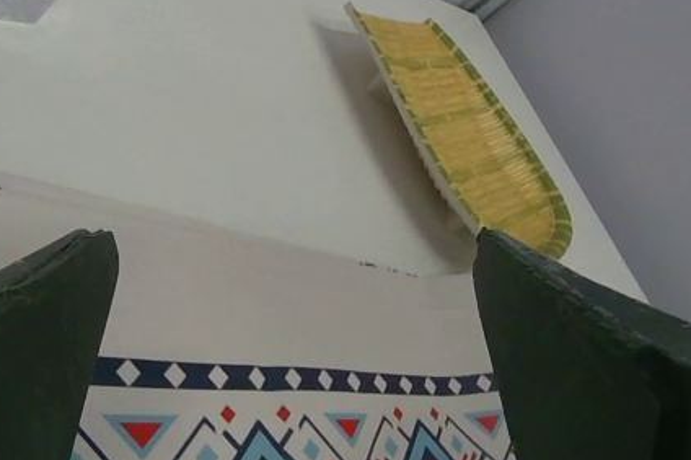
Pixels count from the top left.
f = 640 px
<question>What's the distance between the gripper's fingertips and the yellow-green plate at <460, 119>? Tell me briefly.</question>
<answer>Close to 37.0 cm.</answer>
